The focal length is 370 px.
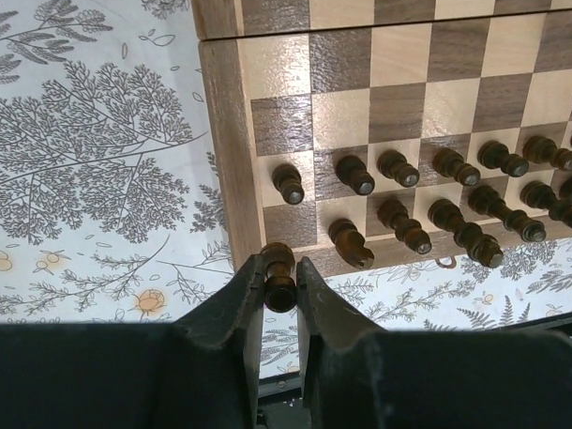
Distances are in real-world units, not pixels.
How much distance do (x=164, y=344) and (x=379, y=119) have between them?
0.183 meters

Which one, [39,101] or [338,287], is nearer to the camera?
[39,101]

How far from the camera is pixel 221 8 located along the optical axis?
6.33 inches

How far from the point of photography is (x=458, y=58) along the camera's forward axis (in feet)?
0.612

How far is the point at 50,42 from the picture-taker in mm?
178

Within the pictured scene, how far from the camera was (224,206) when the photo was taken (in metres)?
0.206

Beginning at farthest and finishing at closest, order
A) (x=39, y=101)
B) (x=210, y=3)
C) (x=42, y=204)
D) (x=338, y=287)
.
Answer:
(x=338, y=287), (x=42, y=204), (x=39, y=101), (x=210, y=3)

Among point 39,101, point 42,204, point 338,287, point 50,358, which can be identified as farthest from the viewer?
point 338,287

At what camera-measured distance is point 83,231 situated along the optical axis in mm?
225

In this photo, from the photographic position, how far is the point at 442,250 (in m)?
0.244

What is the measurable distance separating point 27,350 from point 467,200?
240mm

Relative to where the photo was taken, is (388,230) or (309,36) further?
(388,230)

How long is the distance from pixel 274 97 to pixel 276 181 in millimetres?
43

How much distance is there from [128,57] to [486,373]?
0.678 feet

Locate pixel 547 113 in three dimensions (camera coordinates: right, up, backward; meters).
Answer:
(0.150, 0.058, -0.209)

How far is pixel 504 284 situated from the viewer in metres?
0.302

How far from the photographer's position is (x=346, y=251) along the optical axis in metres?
0.195

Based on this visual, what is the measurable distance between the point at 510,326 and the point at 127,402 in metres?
0.376

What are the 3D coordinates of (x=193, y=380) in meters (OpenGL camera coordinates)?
(-0.011, -0.020, -0.045)

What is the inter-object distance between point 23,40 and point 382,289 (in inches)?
10.61

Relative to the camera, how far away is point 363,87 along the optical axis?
186 mm

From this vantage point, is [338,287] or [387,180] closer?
[387,180]

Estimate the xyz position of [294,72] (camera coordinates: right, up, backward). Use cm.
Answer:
(0.4, 6.9, -17.8)
